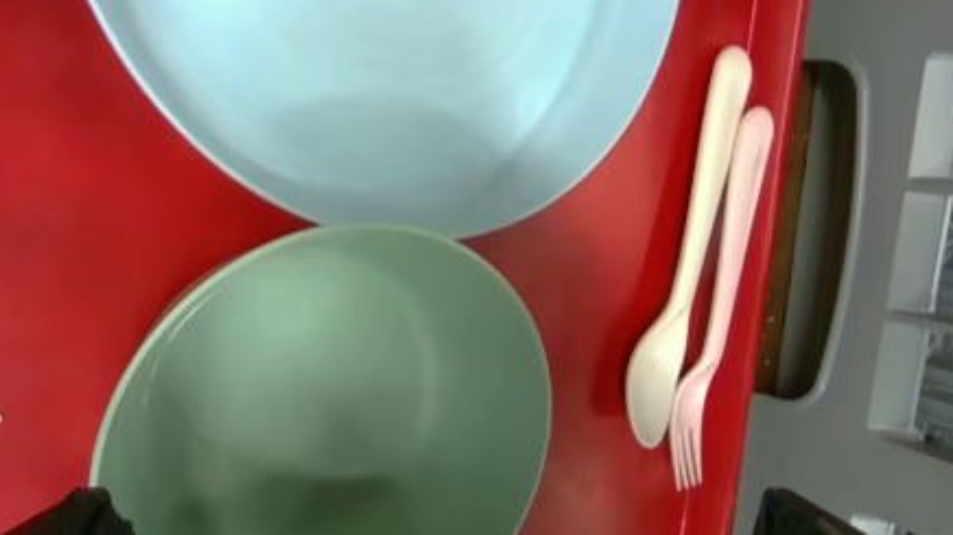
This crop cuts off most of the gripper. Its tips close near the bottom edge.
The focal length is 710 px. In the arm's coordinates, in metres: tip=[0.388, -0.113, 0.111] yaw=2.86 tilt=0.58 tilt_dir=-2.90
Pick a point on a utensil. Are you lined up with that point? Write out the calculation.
Utensil: pixel (656, 359)
Where the gripper would land: (234, 331)
Gap right in the picture ≈ 0.158 m
Gap up in the picture ≈ -0.029 m
Picture right, in the arm's axes = (cos(yaw), sin(yaw)) = (cos(2.86), sin(2.86)) = (-0.961, 0.278)
Picture up, in the arm's axes = (-sin(yaw), cos(yaw)) = (-0.278, -0.961)
Move = gap right × picture right + gap up × picture up = 0.158 × (-0.961, 0.278) + (-0.029) × (-0.278, -0.961) = (-0.144, 0.072) m
Goal = tip + move = (0.388, -0.113) + (-0.144, 0.072) = (0.244, -0.041) m
Distance to move = √((-0.144)² + 0.072²) = 0.161 m
Lined up (within 0.02 m)? 0.161 ≥ 0.02, so no
